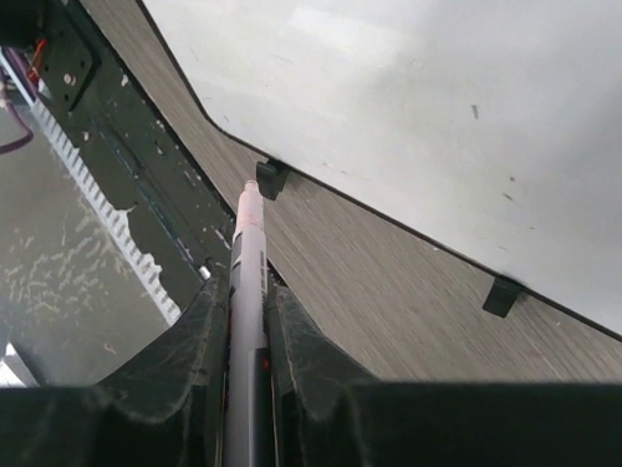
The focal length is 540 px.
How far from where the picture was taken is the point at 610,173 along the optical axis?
17.5 cm

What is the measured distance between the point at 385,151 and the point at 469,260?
0.09 metres

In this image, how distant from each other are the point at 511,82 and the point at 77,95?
42.2 centimetres

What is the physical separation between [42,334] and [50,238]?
0.408 ft

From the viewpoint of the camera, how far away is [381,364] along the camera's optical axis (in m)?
0.37

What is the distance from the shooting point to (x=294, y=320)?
4.51 inches

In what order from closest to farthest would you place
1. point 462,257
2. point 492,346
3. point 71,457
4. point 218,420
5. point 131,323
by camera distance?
point 71,457
point 218,420
point 462,257
point 492,346
point 131,323

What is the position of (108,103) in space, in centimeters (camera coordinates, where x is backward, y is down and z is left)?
(-46.5, -11.6, 18.1)

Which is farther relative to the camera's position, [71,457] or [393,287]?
[393,287]

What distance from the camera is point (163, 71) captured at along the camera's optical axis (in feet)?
1.39

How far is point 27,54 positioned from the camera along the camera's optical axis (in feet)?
1.65

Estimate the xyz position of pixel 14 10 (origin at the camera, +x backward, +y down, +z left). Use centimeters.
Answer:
(-44.9, -19.7, 26.2)

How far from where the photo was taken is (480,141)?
0.657ft

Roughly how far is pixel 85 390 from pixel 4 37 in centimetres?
52.8

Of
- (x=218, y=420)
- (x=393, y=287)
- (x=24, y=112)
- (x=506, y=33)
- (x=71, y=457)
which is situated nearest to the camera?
(x=71, y=457)

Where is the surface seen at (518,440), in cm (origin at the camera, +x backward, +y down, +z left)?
(-3.3, 1.2, -1.2)

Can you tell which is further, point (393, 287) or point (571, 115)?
point (393, 287)

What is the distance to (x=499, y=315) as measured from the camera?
0.974 feet

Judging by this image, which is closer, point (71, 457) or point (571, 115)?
point (71, 457)

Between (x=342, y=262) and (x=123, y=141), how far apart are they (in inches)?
9.16

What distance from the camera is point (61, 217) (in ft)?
1.74

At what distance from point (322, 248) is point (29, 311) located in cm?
41.6

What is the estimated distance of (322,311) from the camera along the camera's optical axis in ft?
1.27
